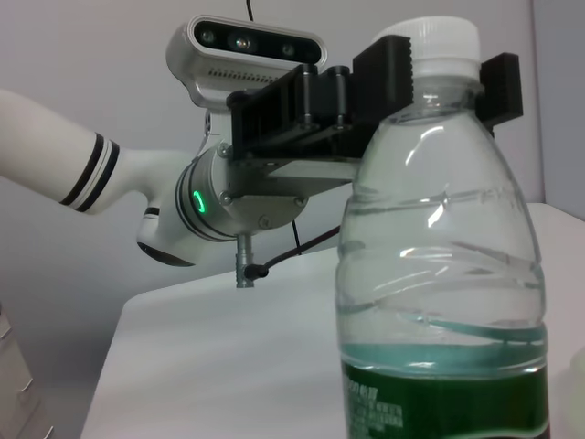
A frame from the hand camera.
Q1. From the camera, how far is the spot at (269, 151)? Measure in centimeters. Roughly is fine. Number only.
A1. 16

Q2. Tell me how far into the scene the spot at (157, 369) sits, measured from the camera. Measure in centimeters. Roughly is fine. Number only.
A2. 56

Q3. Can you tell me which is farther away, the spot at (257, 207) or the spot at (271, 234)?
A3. spot at (271, 234)

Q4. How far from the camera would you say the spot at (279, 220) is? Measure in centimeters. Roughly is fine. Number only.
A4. 26

